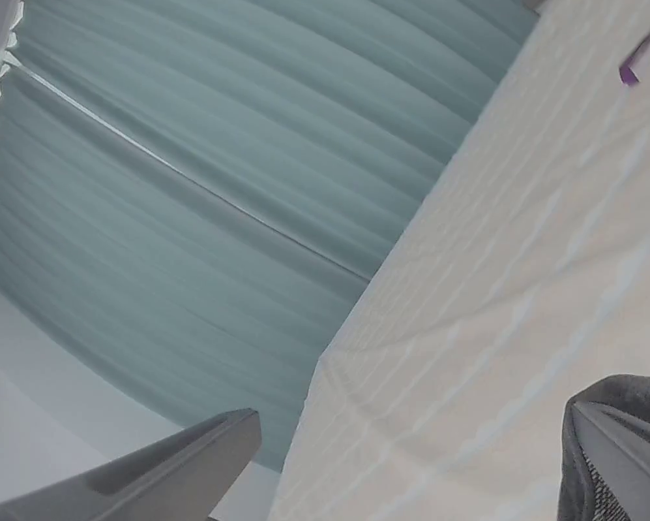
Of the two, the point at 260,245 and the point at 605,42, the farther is the point at 260,245.
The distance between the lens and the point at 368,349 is 0.72 metres.
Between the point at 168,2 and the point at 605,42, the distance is 1.65 metres.
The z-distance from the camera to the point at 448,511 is 0.23 metres.
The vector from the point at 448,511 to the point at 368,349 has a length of 0.50 metres.
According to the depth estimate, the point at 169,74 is 1.35 metres from the camera.
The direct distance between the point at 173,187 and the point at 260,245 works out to 0.50 metres.
